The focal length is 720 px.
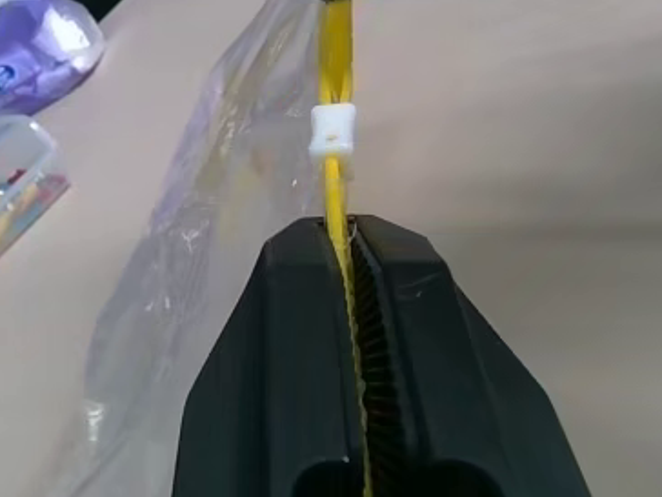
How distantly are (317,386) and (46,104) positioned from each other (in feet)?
1.770

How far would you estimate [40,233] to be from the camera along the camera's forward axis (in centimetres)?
37.4

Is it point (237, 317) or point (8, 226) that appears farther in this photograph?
point (8, 226)

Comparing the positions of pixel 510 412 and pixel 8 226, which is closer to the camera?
pixel 510 412

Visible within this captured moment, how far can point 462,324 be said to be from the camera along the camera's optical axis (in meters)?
0.072

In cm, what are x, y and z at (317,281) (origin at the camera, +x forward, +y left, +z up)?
(7.7, 0.2, -0.3)

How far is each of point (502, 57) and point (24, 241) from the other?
0.857ft

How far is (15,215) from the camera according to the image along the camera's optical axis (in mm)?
386

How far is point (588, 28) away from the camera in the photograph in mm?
268

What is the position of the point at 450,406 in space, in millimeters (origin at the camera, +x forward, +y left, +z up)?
(65, -10, -14)

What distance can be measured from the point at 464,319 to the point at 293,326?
0.67 inches

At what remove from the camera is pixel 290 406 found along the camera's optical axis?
64 mm

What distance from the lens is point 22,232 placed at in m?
0.384

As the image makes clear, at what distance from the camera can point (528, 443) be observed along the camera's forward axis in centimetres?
6.5

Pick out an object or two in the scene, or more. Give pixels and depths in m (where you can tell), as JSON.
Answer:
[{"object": "clear plastic bag", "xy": [179, 290]}, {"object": "strip", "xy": [337, 197], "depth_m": 0.097}]

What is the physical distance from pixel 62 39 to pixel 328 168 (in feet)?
1.655

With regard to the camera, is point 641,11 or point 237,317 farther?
point 641,11

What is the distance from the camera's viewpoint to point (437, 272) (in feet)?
0.257
